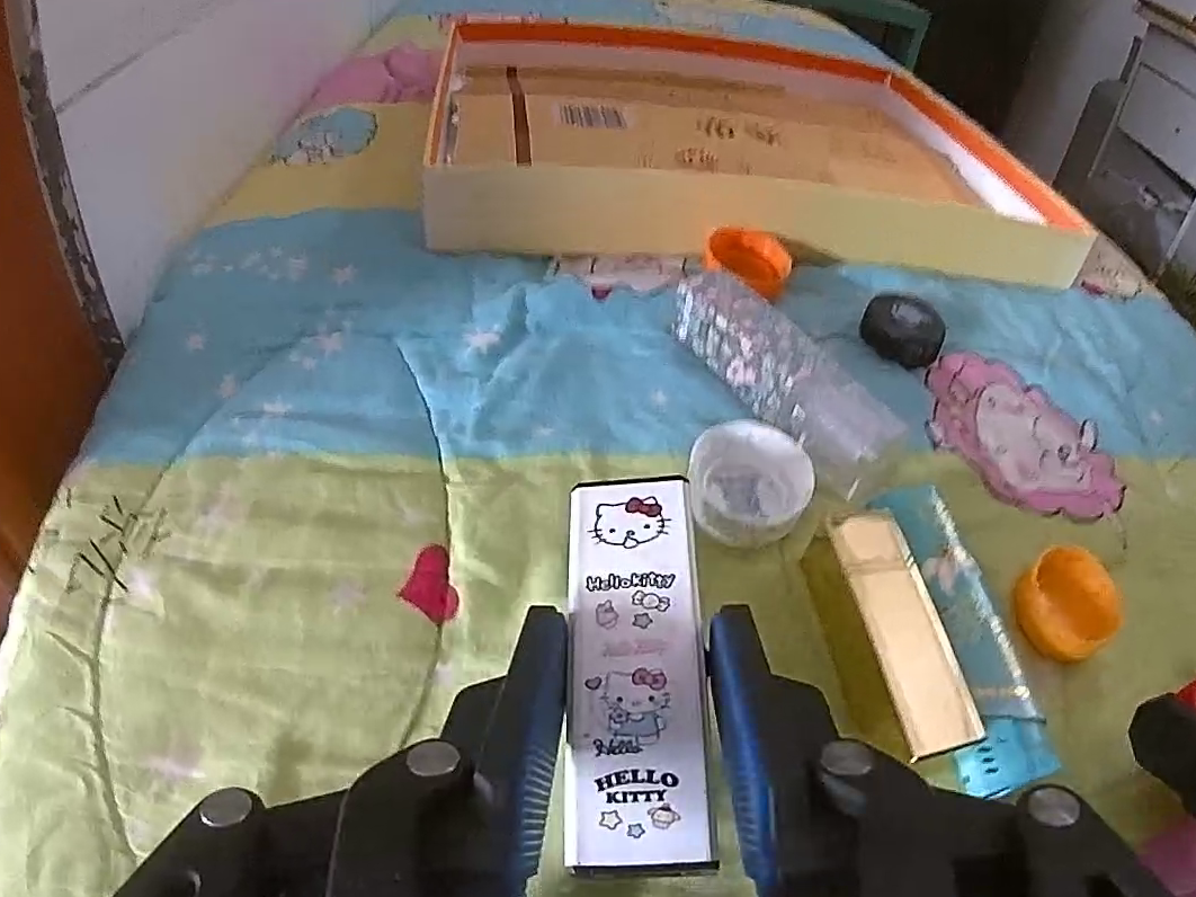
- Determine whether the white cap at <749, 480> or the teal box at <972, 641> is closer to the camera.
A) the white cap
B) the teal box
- B
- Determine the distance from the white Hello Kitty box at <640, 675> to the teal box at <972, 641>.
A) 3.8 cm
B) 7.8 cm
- B
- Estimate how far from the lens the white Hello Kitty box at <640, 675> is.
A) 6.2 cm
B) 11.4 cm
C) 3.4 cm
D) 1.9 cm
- B
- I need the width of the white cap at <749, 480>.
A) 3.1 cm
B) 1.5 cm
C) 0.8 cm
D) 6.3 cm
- A
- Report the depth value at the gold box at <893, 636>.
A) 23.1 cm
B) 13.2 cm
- B
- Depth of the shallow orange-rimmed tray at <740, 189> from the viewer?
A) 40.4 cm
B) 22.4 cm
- B
